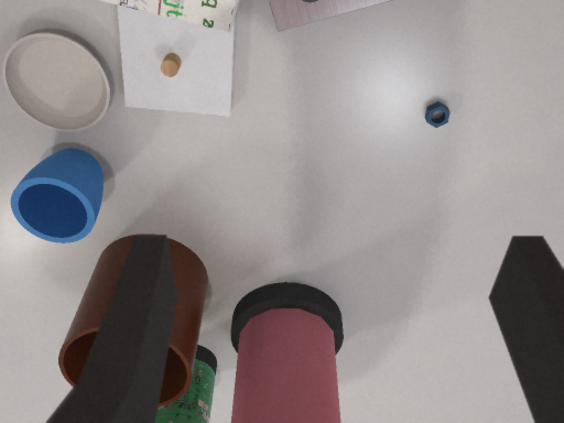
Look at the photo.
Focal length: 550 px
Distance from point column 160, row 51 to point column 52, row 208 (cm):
12.9 cm
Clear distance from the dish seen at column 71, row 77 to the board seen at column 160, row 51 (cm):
0.8 cm
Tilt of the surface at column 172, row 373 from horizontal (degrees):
90 degrees
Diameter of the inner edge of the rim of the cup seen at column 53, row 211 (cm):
4.0 cm
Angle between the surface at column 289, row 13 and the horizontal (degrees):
0 degrees
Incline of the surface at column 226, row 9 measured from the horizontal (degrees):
0 degrees
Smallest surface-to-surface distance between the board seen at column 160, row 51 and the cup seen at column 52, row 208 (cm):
4.6 cm
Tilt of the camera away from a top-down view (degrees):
37 degrees
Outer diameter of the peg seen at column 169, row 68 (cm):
1.0 cm
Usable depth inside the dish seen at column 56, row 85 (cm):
0.8 cm
